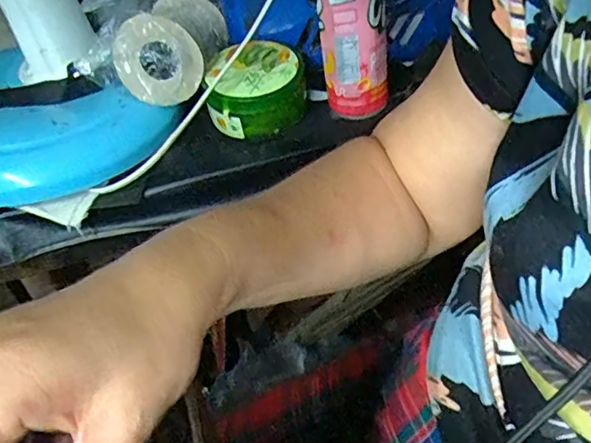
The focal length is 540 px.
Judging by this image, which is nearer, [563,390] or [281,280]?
[563,390]

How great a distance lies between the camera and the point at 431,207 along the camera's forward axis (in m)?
0.330

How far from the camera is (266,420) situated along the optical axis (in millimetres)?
441

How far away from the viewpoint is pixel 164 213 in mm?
532

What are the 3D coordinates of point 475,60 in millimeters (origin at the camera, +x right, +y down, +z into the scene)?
(86, -77, 257)

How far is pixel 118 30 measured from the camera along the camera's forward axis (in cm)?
52.1

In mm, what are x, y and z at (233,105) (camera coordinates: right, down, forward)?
(-60, -112, 524)

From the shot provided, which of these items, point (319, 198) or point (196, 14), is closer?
point (319, 198)

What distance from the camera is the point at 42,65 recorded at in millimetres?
616

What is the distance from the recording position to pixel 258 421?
441mm

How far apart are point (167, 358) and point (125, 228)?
1.206 ft

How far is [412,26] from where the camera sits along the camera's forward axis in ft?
1.870

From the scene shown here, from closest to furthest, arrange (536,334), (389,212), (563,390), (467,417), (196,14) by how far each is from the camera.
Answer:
(563,390) < (536,334) < (467,417) < (389,212) < (196,14)

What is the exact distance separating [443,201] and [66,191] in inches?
13.79

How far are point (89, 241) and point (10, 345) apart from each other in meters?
0.387

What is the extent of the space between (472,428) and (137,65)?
1.465 feet

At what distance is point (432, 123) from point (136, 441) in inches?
8.54

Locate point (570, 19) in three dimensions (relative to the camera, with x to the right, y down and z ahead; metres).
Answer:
(0.102, -0.075, 0.199)

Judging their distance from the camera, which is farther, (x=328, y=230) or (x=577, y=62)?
(x=328, y=230)

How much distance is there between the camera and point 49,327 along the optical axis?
17.3cm

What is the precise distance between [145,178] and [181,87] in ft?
0.317

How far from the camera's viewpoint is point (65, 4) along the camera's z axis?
1.945ft

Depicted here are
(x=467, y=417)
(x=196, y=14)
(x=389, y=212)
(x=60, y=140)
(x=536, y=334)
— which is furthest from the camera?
(x=196, y=14)
